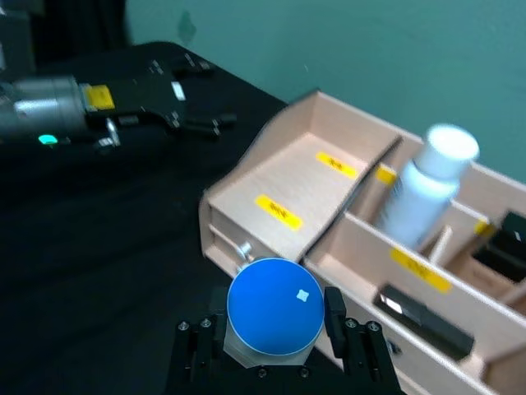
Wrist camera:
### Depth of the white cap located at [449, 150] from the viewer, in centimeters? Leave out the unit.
21.8

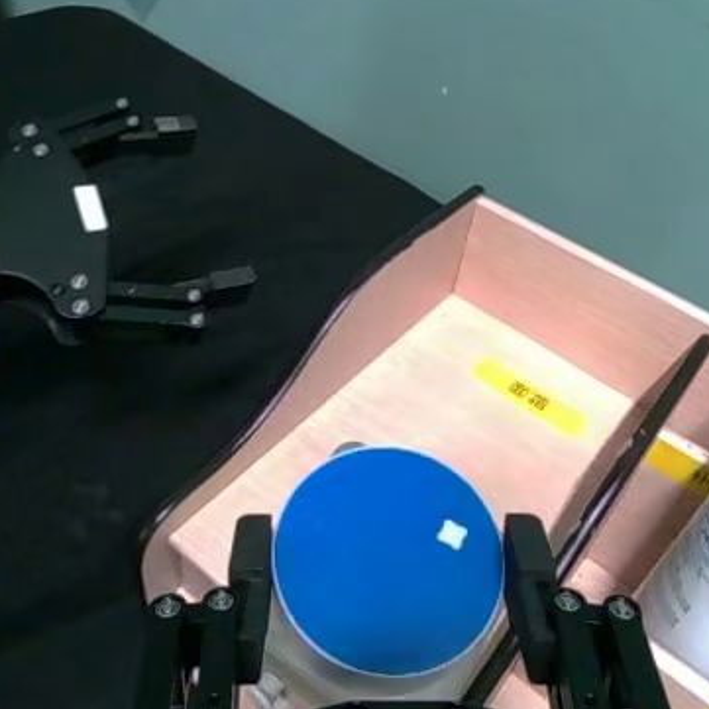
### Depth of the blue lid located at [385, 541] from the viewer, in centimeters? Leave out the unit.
16.1

